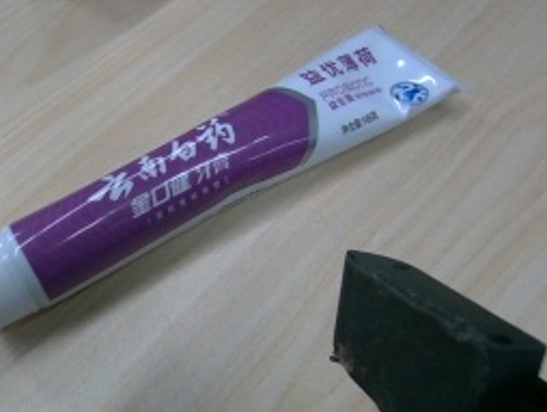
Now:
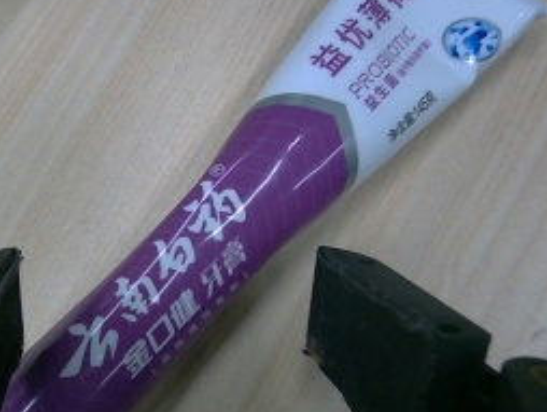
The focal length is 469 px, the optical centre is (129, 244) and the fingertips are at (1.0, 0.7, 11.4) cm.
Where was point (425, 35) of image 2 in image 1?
[379, 85]
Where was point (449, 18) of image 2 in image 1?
[397, 80]
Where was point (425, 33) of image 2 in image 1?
[379, 84]
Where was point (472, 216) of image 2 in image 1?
[398, 204]
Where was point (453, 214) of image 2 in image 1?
[385, 201]
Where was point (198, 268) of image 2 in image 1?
[195, 162]
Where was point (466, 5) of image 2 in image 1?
[409, 74]
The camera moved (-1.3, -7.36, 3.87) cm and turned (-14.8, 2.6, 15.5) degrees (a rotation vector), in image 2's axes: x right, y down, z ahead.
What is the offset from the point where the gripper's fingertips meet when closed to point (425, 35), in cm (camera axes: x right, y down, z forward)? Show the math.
In image 1: (379, 85)
Lens distortion: small
Without the rotation = (379, 85) rotated by (14.8, -2.6, -15.5) degrees = (313, -131)
Disparity in y = -131 - 35 = -166 px
Pixels from centre = -131 - 244 = -375 px
Depth = (focal length * move down - pixels from centre * move ahead) / disparity = (469 * (-7.36) - (-375) * 3.87) / (-166) = (-3451.84 - (-1451.25)) / (-166) = -2000.59 / (-166) = 12.1 cm
Right of the camera = (x - centre x) * depth / focal length = (425 - 129) * 12.1 / 469 = 7.6 cm
Down from the camera = (y - centre y) * depth / focal length = (35 - 244) * 12.1 / 469 = -5.4 cm
From the fingertips = (right, down, depth) - fingertips = (7.6, -5.4, 12.1) - (1.0, 0.7, 11.4) = (6.6, -6.1, 0.7) cm
Is that point where the fingertips would close? no
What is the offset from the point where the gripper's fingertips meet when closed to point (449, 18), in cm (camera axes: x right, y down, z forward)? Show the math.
In image 1: (397, 80)
Lens distortion: small
Without the rotation = (397, 80) rotated by (14.8, -2.6, -15.5) degrees = (332, -142)
Disparity in y = -142 - 18 = -160 px
Pixels from centre = -142 - 244 = -386 px
Depth = (focal length * move down - pixels from centre * move ahead) / disparity = (469 * (-7.36) - (-386) * 3.87) / (-160) = (-3451.84 - (-1493.82)) / (-160) = -1958.02 / (-160) = 12.2 cm
Right of the camera = (x - centre x) * depth / focal length = (449 - 129) * 12.2 / 469 = 8.3 cm
Down from the camera = (y - centre y) * depth / focal length = (18 - 244) * 12.2 / 469 = -5.9 cm
From the fingertips = (right, down, depth) - fingertips = (8.3, -5.9, 12.2) - (1.0, 0.7, 11.4) = (7.3, -6.6, 0.8) cm
Is that point where the fingertips would close? no
